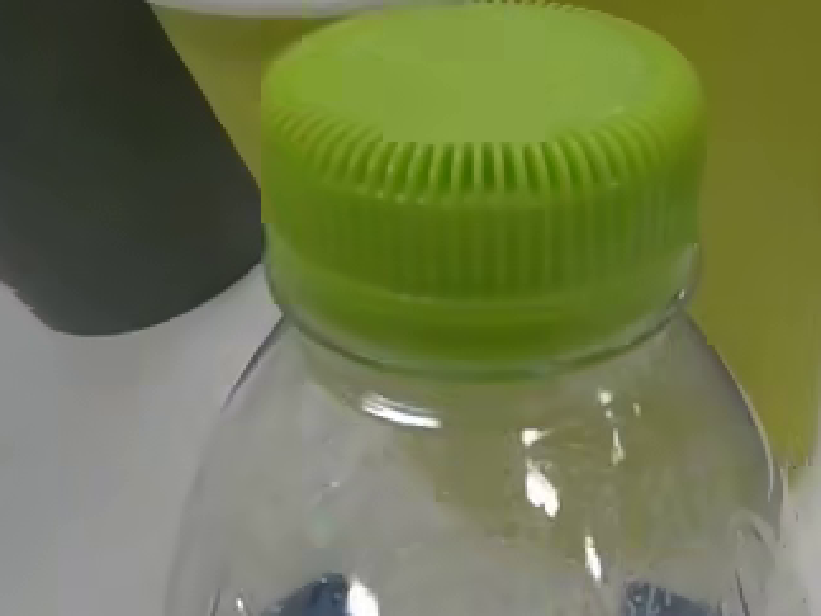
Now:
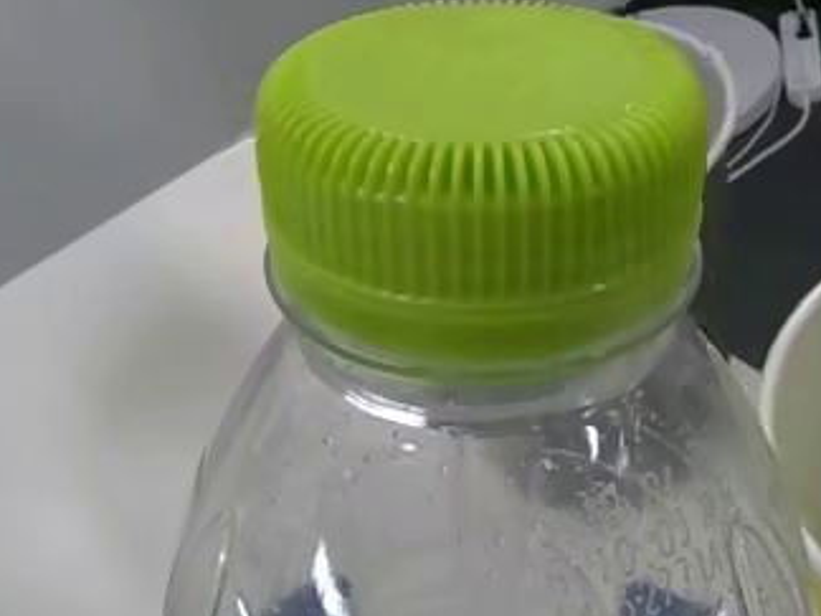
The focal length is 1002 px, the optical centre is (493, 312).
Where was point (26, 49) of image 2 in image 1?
out of view
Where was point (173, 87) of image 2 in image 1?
out of view
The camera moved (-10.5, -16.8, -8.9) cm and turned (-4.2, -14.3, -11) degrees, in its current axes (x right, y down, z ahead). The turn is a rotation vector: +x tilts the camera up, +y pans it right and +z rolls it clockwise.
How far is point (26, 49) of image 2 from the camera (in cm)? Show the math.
In image 1: out of view, so can't triangulate
Depth ≈ 166.1 cm
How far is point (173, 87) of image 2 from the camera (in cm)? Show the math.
In image 1: out of view, so can't triangulate
Depth ≈ 186.1 cm
